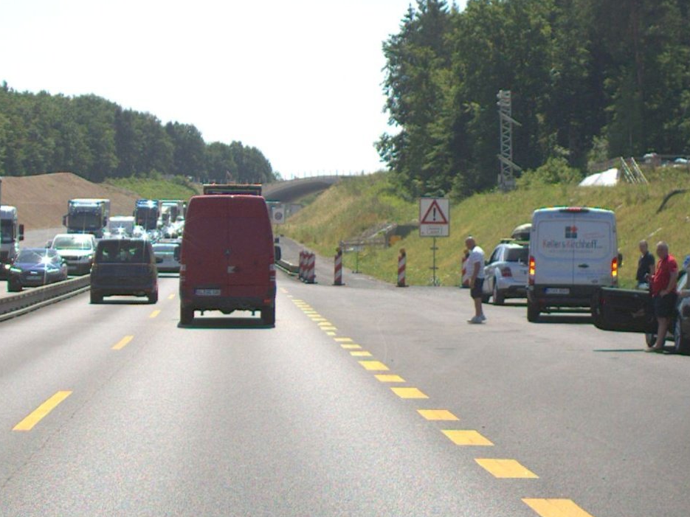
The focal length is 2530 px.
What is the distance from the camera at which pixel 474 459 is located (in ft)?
61.6

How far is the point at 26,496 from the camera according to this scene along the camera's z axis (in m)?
15.6

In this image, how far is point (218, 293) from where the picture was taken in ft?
164

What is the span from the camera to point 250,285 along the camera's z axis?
164 ft

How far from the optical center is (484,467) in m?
18.3

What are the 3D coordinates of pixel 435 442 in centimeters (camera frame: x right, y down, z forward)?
(73, 147, 2040)

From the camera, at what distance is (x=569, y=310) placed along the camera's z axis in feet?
187

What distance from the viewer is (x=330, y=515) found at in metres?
14.8

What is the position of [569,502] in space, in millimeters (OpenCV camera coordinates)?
(1384, 1498, 15642)

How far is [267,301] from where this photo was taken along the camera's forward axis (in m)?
50.0

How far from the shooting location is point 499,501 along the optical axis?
51.5 feet
